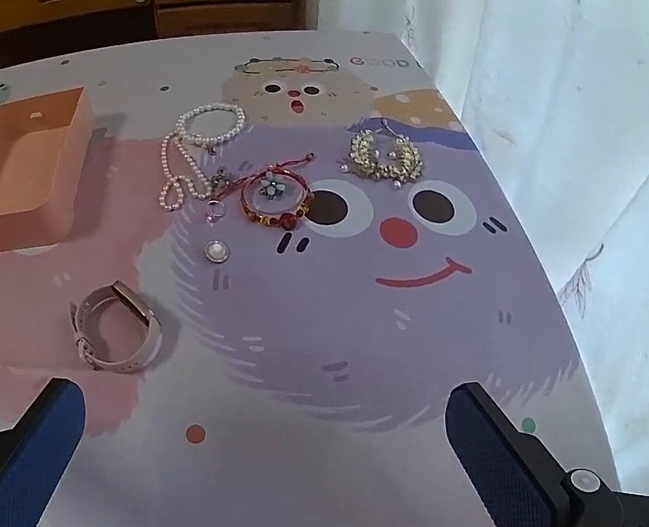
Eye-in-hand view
The actual distance between the empty peach box at 19,173 and the small round brooch at 217,251 is close to 24.8 cm.
The distance from the white curtain at 604,57 to pixel 350,175 is 25.5 cm.
Of the empty peach box at 19,173 and the white curtain at 604,57, the one farther from the camera is the empty peach box.
Comparing the small round brooch at 217,251 with pixel 186,163, the object at greater depth is pixel 186,163.
Seen from the camera, pixel 350,175 lies at a depth of 41.4 cm.
Relative to the camera, pixel 320,425 sits at a depth of 27.7 cm.
